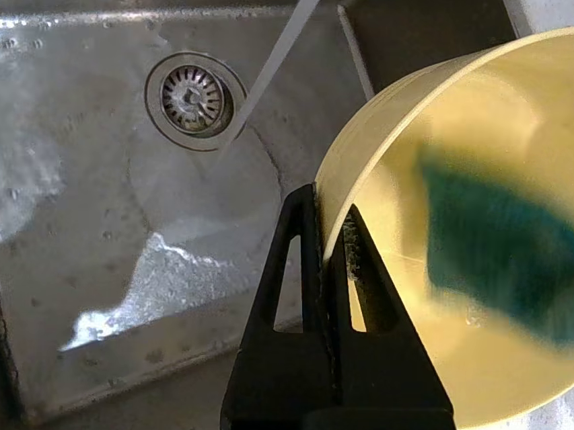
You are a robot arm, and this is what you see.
camera depth of the point at [465, 12] ... 445 millimetres
depth of the point at [177, 58] ... 486 millimetres
the point at [336, 87] depth from viewpoint ... 565 millimetres
which nearer the point at [432, 0] or the point at [102, 329] ... the point at [102, 329]
the point at [177, 58] / the point at [102, 329] distance ... 300 millimetres
the point at [423, 181] depth estimate ... 178 millimetres
